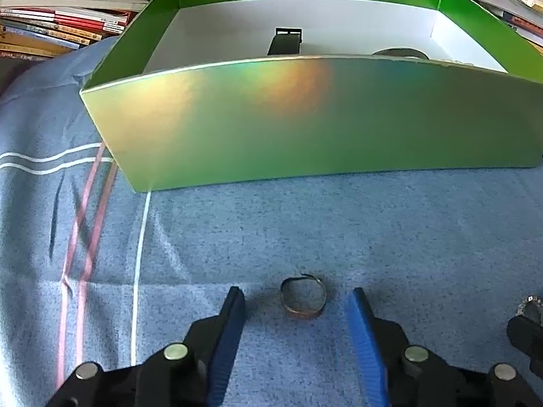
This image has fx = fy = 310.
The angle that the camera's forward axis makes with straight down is 35°.
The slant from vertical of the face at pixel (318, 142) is 0°.
